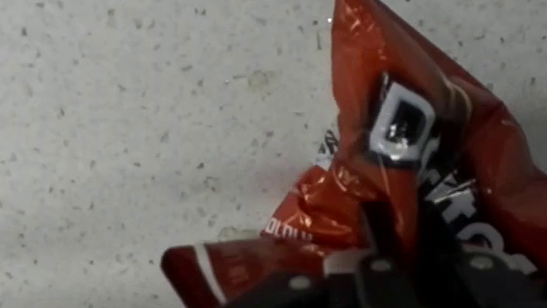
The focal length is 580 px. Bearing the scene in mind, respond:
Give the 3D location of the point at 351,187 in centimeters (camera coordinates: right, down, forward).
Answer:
(2.1, 0.9, 15.7)

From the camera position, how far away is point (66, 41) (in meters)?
0.203

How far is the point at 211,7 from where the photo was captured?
197 millimetres

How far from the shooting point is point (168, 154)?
0.696 ft

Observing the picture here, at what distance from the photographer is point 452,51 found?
0.649 feet

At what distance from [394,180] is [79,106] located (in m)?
0.120

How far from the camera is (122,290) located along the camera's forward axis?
229 millimetres

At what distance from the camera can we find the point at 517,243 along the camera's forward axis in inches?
5.93

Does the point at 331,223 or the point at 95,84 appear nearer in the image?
the point at 331,223

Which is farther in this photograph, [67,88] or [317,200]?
[67,88]

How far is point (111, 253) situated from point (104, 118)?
0.174 feet

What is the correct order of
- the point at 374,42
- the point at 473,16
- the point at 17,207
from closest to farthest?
1. the point at 374,42
2. the point at 473,16
3. the point at 17,207

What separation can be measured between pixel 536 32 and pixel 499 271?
10.5 centimetres

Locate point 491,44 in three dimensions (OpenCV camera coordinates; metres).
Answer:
(0.074, -0.037, 0.197)

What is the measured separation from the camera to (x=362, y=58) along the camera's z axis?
0.152m

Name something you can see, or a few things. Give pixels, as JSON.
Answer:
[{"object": "bag", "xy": [542, 206]}]

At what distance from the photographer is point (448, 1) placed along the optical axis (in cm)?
19.4

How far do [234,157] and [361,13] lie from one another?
78 mm
